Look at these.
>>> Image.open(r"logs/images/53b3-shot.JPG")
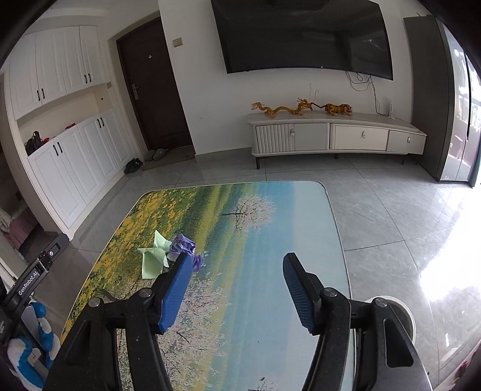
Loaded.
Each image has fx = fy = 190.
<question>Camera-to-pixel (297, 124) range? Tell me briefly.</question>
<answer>About 1.22 m.</answer>
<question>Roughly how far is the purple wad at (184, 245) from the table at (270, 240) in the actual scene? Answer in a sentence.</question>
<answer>It's about 0.16 m.</answer>
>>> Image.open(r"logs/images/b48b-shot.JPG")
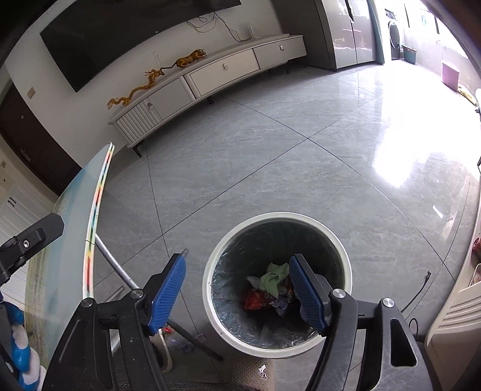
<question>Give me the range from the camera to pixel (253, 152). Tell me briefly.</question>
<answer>Looks like 0.85 m.</answer>
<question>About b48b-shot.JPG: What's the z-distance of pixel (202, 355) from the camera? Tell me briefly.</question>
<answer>Roughly 0.43 m.</answer>
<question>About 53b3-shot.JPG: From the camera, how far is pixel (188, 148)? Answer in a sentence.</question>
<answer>Its depth is about 2.25 m.</answer>
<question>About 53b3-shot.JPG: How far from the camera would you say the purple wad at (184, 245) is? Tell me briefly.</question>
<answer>About 0.33 m from the camera.</answer>
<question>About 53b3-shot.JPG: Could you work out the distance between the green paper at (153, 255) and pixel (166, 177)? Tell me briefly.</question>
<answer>approx 1.58 m</answer>
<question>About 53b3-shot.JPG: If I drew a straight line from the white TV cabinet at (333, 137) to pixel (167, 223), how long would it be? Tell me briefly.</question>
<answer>Around 1.37 m, point to point.</answer>
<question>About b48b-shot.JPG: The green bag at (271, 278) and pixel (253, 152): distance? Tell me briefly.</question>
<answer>Roughly 0.62 m in a straight line.</answer>
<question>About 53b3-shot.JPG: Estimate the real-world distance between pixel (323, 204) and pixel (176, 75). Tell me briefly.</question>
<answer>Looks like 1.66 m.</answer>
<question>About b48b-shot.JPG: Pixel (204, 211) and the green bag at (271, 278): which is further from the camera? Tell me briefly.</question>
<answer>Farther: pixel (204, 211)</answer>
